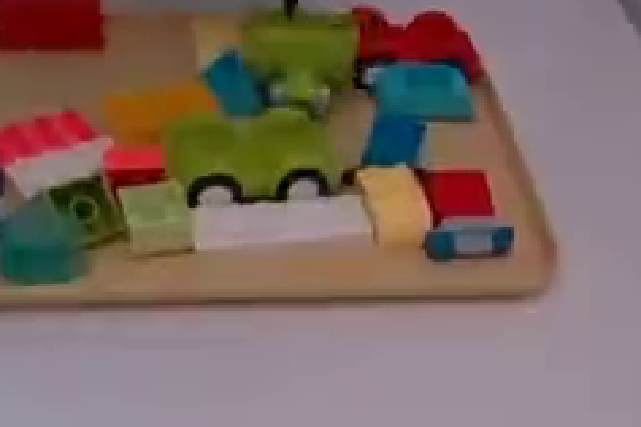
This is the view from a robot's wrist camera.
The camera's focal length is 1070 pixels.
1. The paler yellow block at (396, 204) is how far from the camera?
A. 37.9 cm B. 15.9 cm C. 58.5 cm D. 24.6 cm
C. 58.5 cm
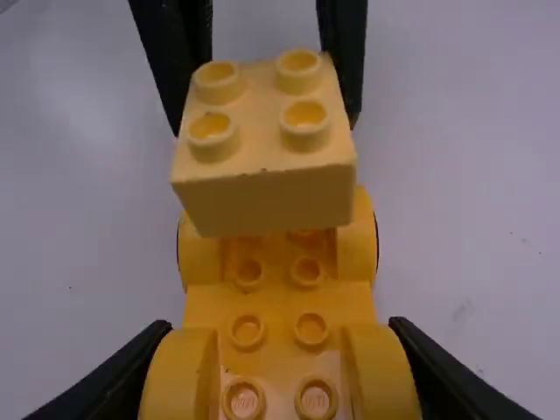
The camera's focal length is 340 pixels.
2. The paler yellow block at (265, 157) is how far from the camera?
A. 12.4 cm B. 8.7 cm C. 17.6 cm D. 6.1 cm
D. 6.1 cm
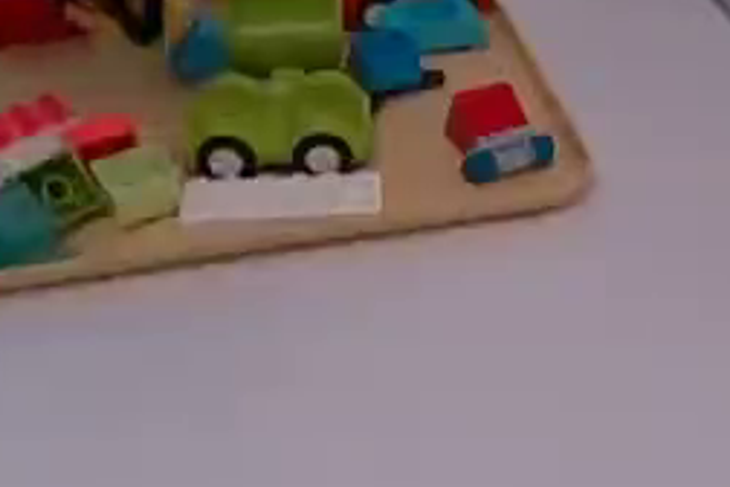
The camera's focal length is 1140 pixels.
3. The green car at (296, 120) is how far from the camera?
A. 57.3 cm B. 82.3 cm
A. 57.3 cm
